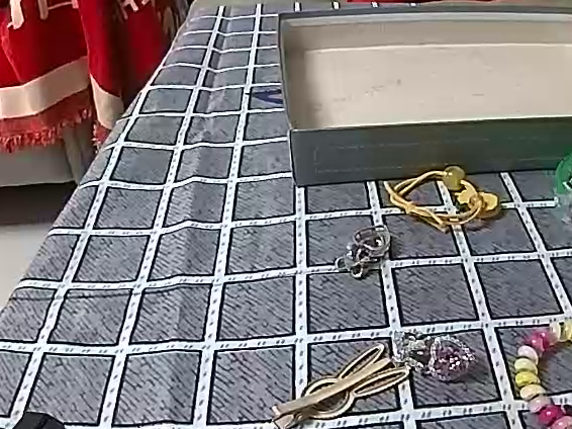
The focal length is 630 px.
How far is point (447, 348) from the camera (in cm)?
25.0
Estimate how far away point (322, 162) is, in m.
0.34
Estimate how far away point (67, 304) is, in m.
0.28
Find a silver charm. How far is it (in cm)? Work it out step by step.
Pixel: (443, 357)
Edges: (402, 336), (472, 372)
Apparent size = √((472 - 402)² + (372 - 336)²) = 79 px
Real size ≈ 3.3 cm
Depth = focal length × real size / apparent size = 630 × 3.3 / 79 = 26.3 cm
